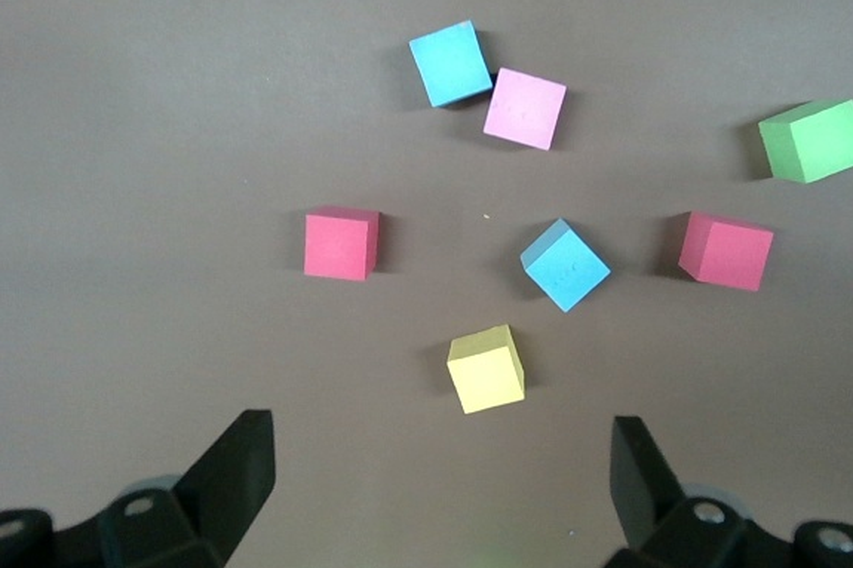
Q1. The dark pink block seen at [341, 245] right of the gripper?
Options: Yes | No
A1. No

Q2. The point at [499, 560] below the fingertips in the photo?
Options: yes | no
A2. yes

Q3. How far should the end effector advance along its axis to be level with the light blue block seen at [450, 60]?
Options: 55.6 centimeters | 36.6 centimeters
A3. 36.6 centimeters

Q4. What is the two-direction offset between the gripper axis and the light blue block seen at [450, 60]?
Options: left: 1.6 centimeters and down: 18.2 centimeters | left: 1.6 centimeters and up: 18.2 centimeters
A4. left: 1.6 centimeters and up: 18.2 centimeters

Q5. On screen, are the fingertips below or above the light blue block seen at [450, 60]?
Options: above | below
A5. below

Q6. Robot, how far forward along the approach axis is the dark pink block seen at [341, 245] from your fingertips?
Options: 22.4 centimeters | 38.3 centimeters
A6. 38.3 centimeters

